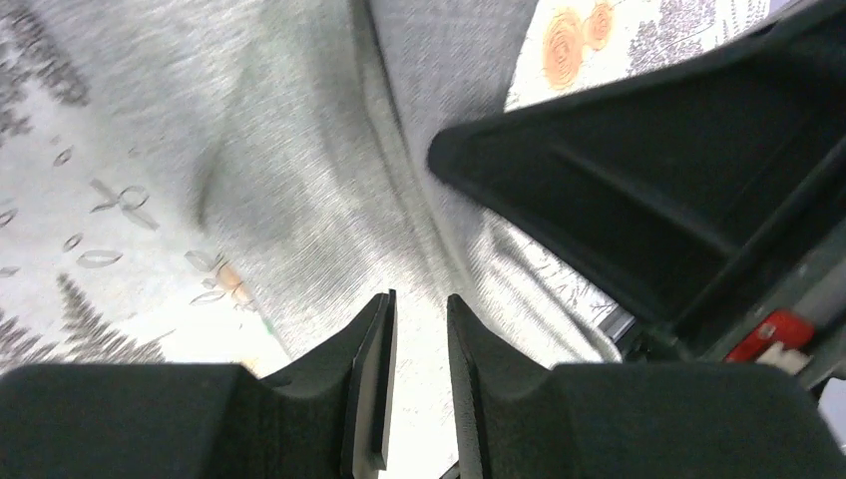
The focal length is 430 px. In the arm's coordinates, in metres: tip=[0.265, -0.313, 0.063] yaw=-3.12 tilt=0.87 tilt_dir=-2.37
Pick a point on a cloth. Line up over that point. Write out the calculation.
Cloth: pixel (224, 202)
Spot straight below the gripper: (341, 258)
Error right in the picture ≈ -0.044 m
Error up in the picture ≈ 0.031 m
Picture right, in the arm's axes = (cos(yaw), sin(yaw)) = (cos(-3.12), sin(-3.12)) = (-1.000, -0.022)
Picture up, in the arm's axes = (-sin(yaw), cos(yaw)) = (0.022, -1.000)
Move = error right × picture right + error up × picture up = -0.044 × (-1.000, -0.022) + 0.031 × (0.022, -1.000) = (0.045, -0.030) m
Target = tip + move = (0.265, -0.313) + (0.045, -0.030) = (0.310, -0.343) m
Length of the move = √(0.045² + (-0.030)²) = 0.054 m
Lined up to begin with (within 0.02 m)? 0.054 ≥ 0.02, so no
